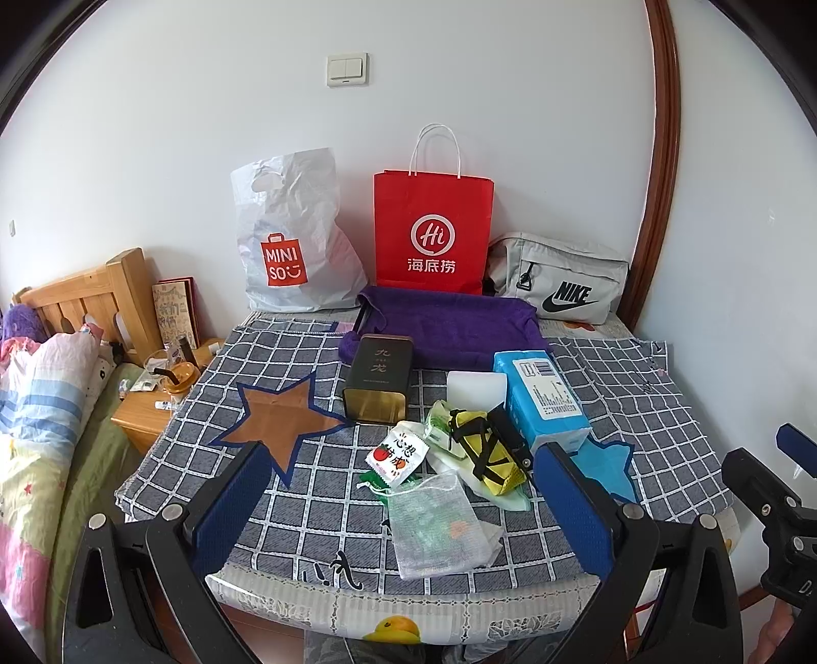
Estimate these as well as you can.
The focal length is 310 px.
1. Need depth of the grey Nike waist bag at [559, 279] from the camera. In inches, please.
About 23.5 inches.
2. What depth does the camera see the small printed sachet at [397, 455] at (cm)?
About 33.8 centimetres.
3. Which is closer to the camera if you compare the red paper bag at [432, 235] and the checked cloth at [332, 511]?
The checked cloth.
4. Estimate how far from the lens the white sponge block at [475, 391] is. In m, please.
About 0.399 metres.
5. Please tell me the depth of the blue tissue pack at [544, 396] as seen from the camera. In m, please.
About 0.374 metres.
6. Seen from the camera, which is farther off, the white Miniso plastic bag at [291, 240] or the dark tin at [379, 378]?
The white Miniso plastic bag.
